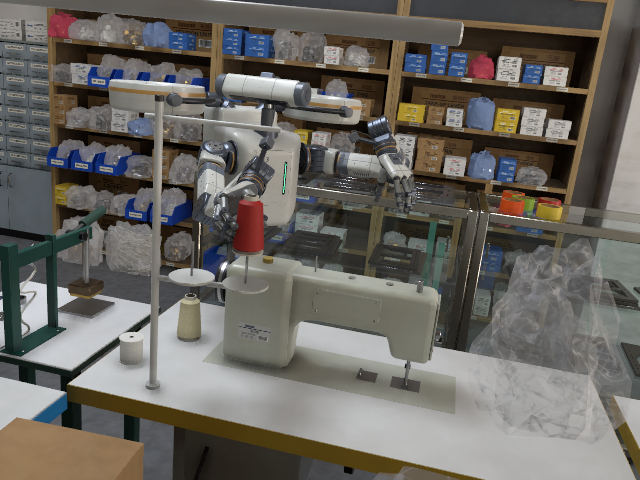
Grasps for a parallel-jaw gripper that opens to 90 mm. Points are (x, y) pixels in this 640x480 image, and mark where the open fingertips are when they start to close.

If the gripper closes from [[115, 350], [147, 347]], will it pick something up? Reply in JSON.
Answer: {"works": true}

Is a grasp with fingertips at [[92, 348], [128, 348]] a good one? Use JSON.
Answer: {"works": false, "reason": "finger_hits_object"}

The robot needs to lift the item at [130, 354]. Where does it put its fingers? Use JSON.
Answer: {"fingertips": [[114, 349], [148, 347]]}

